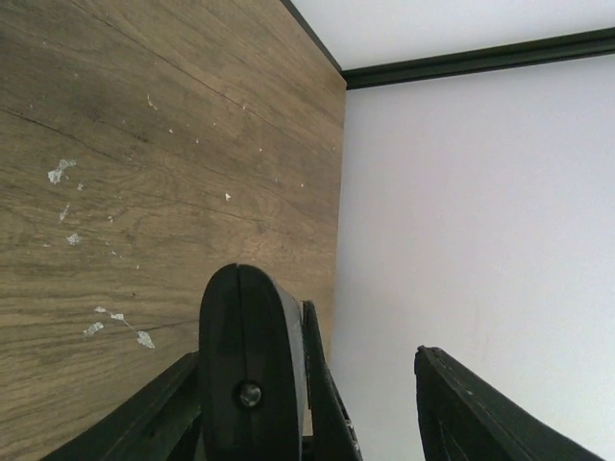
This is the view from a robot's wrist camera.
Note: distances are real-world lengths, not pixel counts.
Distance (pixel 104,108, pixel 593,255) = 0.667 metres
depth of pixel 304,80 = 0.555 metres
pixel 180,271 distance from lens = 0.347 metres
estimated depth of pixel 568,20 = 0.559 metres
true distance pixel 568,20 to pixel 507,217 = 0.306 metres
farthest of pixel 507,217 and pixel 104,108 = pixel 507,217
